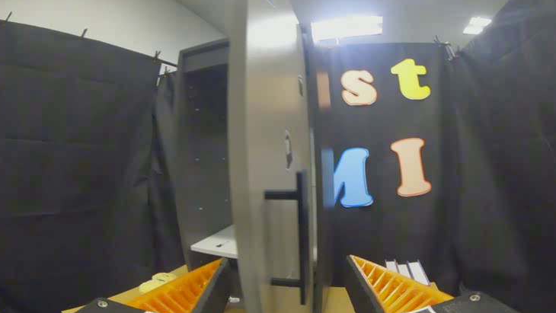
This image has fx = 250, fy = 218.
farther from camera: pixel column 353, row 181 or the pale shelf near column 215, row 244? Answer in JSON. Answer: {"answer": "pixel column 353, row 181"}
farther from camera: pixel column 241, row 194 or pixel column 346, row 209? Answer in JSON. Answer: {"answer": "pixel column 346, row 209"}
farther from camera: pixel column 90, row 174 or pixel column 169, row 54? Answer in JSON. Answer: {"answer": "pixel column 169, row 54"}
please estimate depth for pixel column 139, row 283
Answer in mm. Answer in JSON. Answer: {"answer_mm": 1038}
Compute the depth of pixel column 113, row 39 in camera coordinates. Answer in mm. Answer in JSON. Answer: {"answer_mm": 1138}
